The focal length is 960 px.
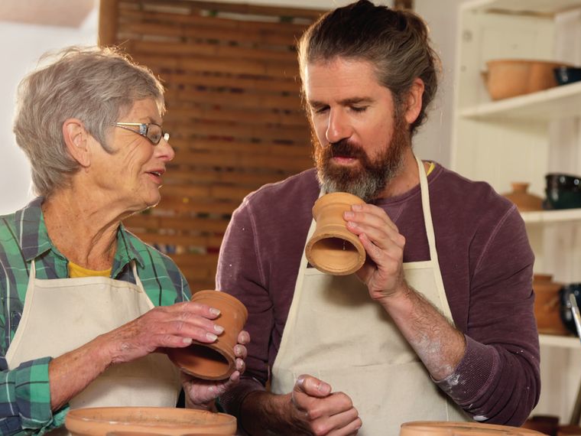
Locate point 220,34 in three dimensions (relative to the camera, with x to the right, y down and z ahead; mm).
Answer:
(-316, -831, 4336)

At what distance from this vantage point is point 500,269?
79.3 inches

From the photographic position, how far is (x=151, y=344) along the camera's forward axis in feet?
5.40

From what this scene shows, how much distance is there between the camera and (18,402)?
1652mm

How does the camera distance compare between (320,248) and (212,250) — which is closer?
(320,248)

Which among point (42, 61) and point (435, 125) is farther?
point (435, 125)

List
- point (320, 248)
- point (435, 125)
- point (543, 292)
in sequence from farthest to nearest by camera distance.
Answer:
point (435, 125), point (543, 292), point (320, 248)

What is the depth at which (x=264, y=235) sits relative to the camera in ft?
7.01

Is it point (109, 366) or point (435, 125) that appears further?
point (435, 125)

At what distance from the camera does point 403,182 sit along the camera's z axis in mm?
2127

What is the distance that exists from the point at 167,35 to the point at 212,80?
0.28m

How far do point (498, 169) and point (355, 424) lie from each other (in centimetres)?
225

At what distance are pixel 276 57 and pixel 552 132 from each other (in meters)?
1.28

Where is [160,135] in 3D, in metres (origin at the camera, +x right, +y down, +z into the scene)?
(-0.28, -0.18, 2.03)

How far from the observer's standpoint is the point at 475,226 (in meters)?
2.05

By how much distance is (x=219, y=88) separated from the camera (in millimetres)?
4344

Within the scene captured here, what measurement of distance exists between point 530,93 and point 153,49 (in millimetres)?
1729

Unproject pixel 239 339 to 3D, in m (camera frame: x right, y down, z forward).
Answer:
(-0.09, 0.22, 1.73)

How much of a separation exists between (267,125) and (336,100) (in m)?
2.41

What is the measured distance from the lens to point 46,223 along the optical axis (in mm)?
1982

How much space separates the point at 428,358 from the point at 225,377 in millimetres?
385

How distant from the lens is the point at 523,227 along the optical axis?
82.2 inches

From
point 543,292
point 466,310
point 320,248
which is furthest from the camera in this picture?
point 543,292
